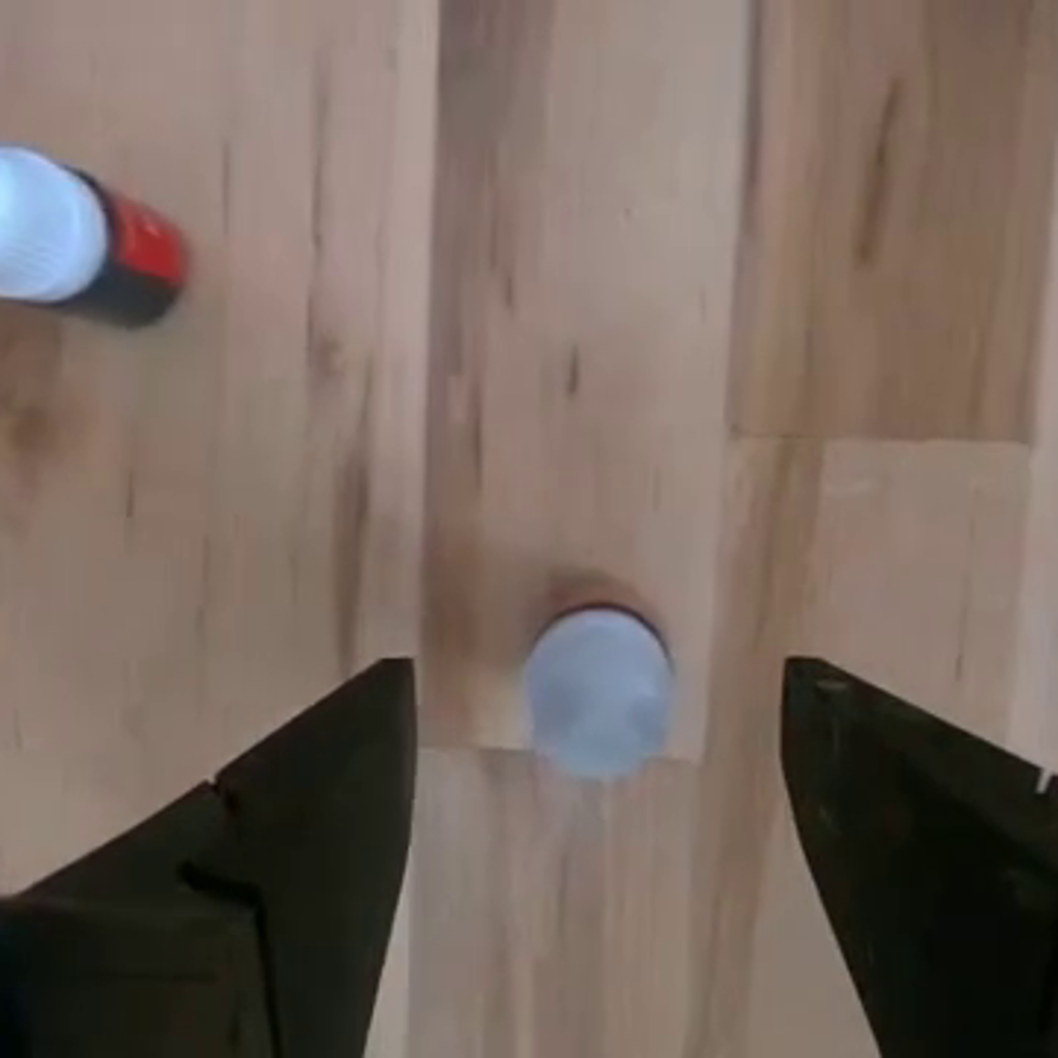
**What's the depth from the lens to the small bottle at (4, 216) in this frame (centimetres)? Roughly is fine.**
11

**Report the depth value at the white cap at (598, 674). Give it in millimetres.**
107

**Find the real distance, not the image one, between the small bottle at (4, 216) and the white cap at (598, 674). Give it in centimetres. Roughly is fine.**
8

